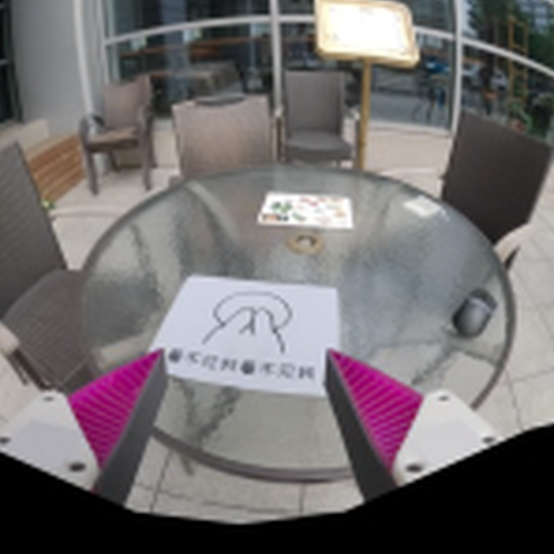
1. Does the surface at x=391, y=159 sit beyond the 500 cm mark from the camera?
Nope.
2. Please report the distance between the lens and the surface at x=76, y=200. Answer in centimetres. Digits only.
258
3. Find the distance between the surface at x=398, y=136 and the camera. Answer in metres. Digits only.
2.89
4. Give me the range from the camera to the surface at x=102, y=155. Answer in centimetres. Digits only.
292
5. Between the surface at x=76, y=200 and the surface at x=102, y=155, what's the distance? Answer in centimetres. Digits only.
66
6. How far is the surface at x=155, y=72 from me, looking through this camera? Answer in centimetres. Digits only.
282
